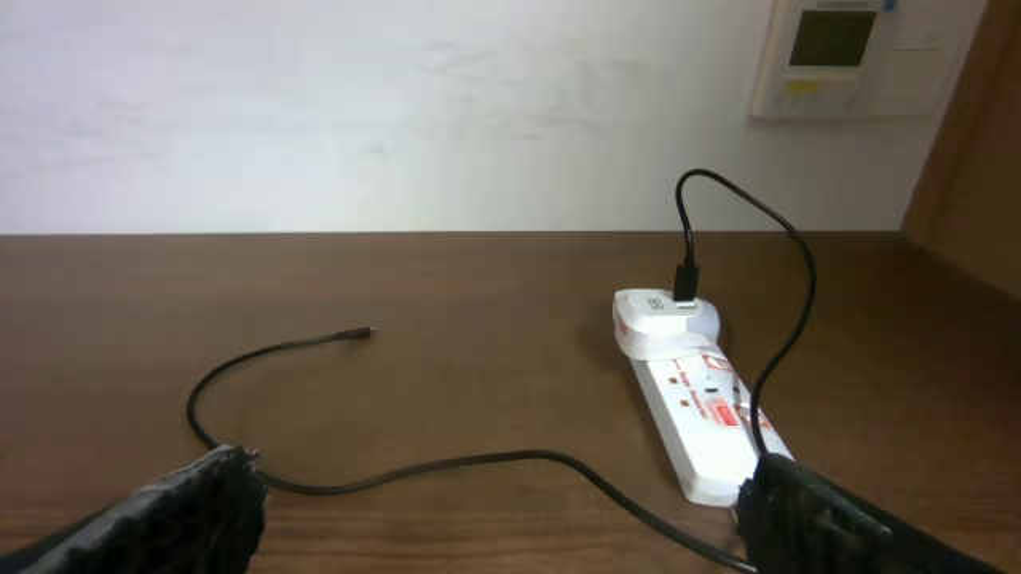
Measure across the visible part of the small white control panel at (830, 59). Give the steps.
Actual size ≈ 21.2 cm
Edge pixels: (761, 59), (953, 59)
Size in the image = 953 − 761 = 192 px
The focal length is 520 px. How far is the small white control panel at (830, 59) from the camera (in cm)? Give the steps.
Distance from the camera = focal length × actual size ÷ size in the image = 520 × 21.2 ÷ 192 = 57.4 cm
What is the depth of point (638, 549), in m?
0.267
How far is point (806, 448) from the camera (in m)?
0.329
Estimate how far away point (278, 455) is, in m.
0.317
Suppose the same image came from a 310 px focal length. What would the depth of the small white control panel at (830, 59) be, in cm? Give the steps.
Distance from the camera = focal length × actual size ÷ size in the image = 310 × 21.2 ÷ 192 = 34.2 cm
